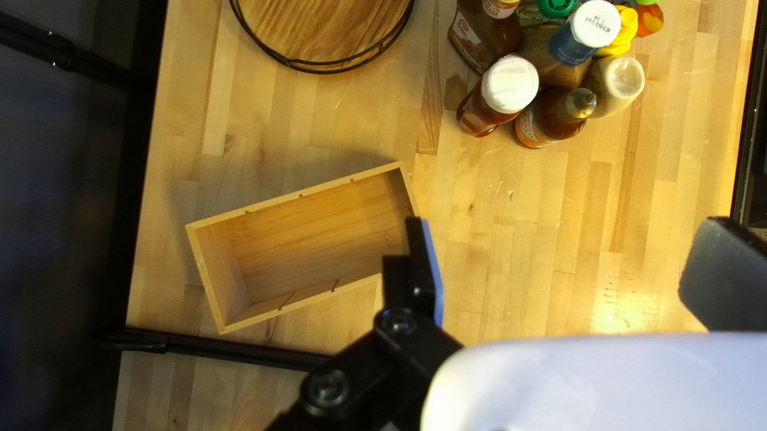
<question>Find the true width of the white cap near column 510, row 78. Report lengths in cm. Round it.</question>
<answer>That'd be about 6 centimetres.</answer>
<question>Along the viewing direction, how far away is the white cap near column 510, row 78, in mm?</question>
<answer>It's roughly 465 millimetres from the lens.</answer>
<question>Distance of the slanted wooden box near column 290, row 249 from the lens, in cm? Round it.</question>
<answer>Looks like 61 centimetres.</answer>
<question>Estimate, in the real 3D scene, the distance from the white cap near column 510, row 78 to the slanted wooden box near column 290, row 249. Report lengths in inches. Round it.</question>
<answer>Roughly 13 inches in a straight line.</answer>
